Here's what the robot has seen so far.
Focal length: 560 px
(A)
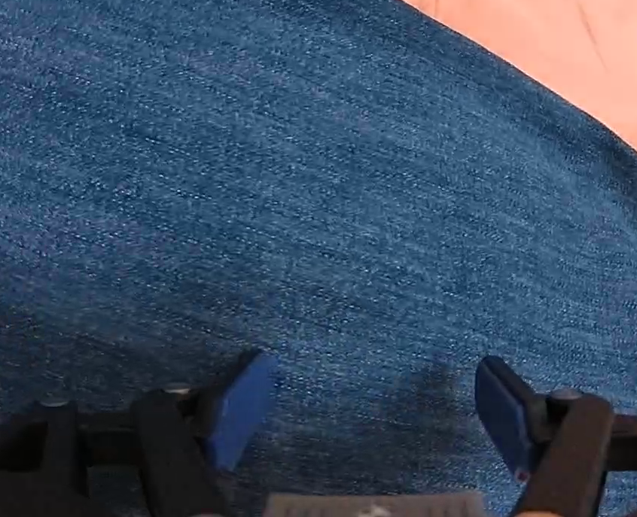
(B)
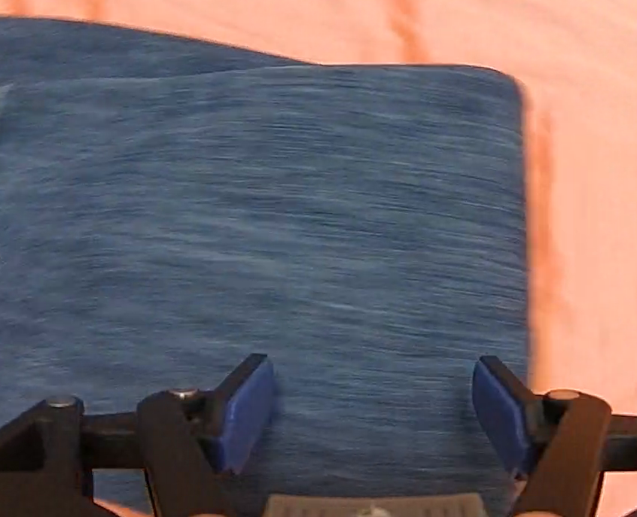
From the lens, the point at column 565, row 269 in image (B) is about 24 cm away.
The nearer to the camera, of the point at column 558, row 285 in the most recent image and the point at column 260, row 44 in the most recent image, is the point at column 558, row 285 in the most recent image.
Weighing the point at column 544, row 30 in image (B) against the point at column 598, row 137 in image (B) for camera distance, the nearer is the point at column 598, row 137 in image (B).
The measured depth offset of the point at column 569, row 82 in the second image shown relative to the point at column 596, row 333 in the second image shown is 8 cm.
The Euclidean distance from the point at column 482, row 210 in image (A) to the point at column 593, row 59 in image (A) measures 15 cm.
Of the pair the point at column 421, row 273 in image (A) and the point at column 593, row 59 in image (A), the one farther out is the point at column 593, row 59 in image (A).
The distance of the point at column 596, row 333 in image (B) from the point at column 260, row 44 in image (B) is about 26 cm.
